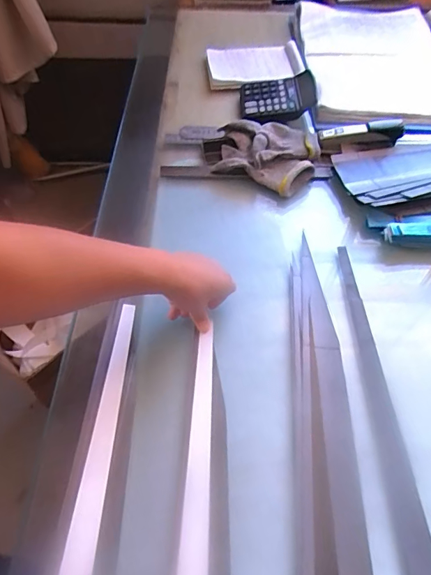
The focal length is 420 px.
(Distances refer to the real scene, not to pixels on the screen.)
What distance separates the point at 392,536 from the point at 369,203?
1.519 ft

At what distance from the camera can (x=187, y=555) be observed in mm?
420

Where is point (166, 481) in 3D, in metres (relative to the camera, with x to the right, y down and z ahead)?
(-0.052, 0.206, 0.451)

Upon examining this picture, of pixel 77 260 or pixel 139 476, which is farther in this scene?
pixel 139 476

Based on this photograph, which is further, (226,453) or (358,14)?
(358,14)

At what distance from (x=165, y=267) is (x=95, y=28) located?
57.12 inches

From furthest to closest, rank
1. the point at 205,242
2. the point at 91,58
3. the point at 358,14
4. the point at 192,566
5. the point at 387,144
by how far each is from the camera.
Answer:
the point at 91,58 → the point at 358,14 → the point at 387,144 → the point at 205,242 → the point at 192,566

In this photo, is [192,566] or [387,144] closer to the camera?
[192,566]

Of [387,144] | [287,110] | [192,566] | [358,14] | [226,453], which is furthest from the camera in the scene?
[358,14]

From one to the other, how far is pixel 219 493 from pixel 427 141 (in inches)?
28.24

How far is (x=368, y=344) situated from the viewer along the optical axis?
55.3 centimetres

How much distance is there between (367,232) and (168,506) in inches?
18.95

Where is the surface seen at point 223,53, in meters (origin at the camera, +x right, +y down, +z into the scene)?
(0.019, -0.568, 1.028)

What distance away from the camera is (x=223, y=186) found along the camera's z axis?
733mm

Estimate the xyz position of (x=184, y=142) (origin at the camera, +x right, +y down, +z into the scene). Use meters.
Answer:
(-0.059, -0.275, 0.805)

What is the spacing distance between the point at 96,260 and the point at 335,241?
40.6cm

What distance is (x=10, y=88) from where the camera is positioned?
4.932ft

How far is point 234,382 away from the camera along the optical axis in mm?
531

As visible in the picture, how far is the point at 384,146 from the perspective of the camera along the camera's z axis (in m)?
0.773

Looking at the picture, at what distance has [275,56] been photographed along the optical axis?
40.67 inches

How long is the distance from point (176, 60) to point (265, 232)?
1.854 ft

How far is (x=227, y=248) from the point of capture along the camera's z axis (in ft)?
2.175

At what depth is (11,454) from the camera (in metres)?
1.277
